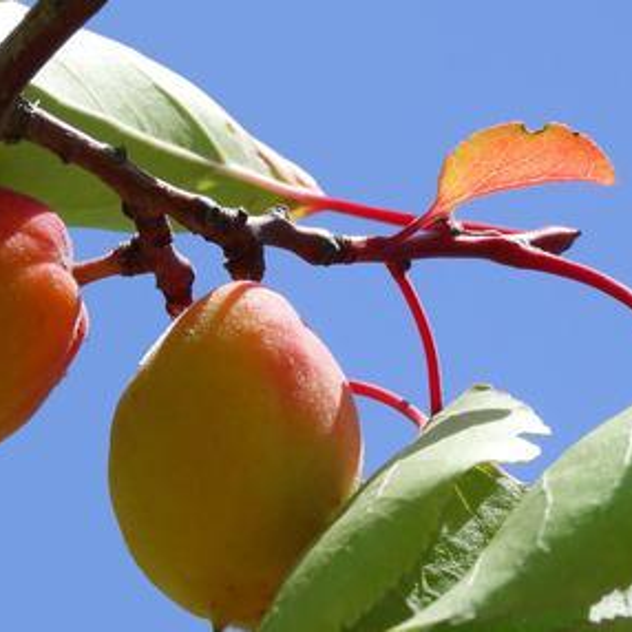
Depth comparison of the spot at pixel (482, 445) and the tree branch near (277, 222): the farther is the tree branch near (277, 222).
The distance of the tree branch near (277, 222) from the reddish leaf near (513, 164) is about 39 millimetres.
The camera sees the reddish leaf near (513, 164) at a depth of 419 millimetres.
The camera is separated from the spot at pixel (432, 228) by 418 millimetres.
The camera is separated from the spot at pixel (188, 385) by 376 millimetres.
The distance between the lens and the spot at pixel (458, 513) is 365 millimetres.
